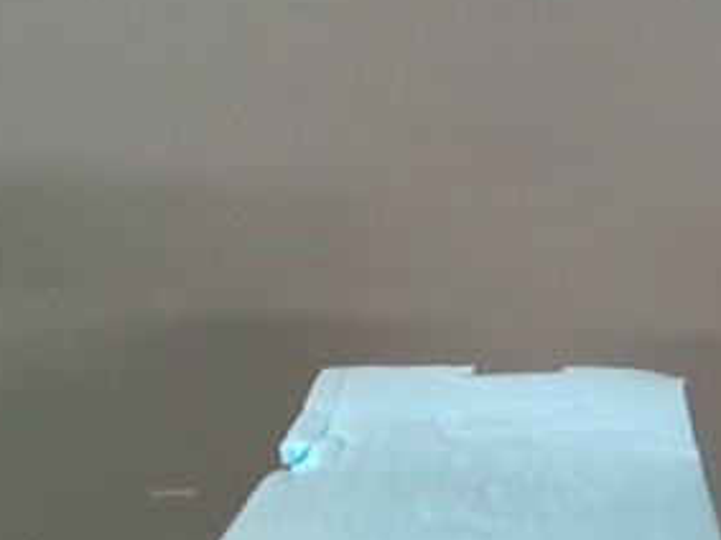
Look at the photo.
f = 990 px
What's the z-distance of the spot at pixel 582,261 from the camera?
27.5 cm
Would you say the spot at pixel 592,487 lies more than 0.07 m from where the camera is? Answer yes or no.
yes
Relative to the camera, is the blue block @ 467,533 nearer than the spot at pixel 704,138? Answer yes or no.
yes
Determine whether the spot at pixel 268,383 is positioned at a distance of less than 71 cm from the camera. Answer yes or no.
yes
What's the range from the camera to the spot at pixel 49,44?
28.2 cm
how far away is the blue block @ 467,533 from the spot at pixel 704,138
18.0 cm
